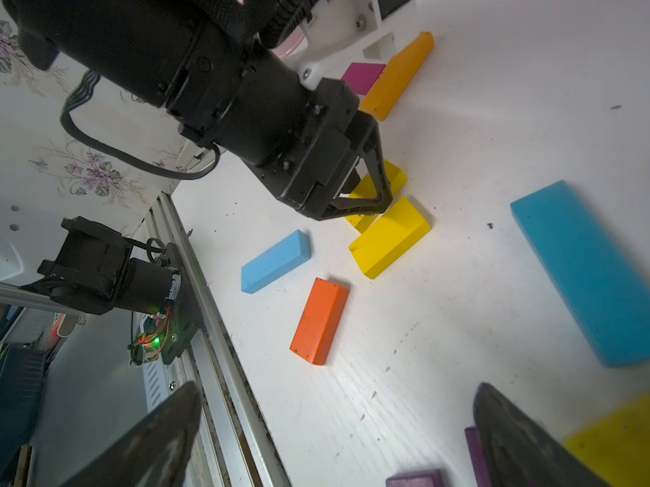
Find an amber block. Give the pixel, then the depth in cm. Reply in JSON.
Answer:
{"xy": [399, 75], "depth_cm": 27.2}

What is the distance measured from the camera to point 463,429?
15.2 centimetres

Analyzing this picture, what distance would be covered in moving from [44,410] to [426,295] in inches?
30.43

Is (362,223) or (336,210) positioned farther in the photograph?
(362,223)

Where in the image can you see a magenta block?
(362, 76)

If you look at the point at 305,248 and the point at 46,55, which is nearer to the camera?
the point at 46,55

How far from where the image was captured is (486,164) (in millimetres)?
200

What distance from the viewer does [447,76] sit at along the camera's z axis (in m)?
0.251

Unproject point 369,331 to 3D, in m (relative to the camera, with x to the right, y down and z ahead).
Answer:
(0.034, 0.062, 0.207)

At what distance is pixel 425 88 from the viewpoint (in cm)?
26.3

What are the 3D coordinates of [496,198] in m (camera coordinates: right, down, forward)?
(0.119, -0.029, 0.187)

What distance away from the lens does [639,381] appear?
0.121 m

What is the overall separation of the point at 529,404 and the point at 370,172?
156mm

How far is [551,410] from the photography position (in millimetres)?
134

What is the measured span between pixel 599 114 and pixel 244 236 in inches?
13.43

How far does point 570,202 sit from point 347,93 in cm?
13.6

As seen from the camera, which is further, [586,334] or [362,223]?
[362,223]

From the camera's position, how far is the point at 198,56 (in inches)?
4.73

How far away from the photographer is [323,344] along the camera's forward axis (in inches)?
8.51
